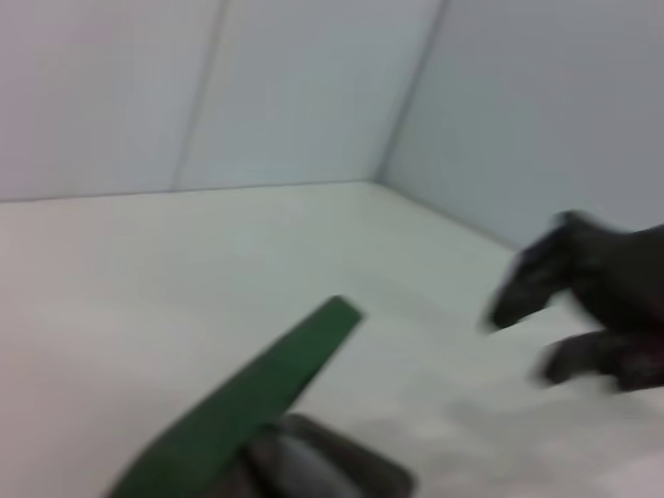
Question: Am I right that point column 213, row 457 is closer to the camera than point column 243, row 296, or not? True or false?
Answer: True

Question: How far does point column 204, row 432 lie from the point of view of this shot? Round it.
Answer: The camera depth at point column 204, row 432 is 18 centimeters.

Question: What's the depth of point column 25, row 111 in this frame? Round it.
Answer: Point column 25, row 111 has a depth from the camera of 44 centimeters.

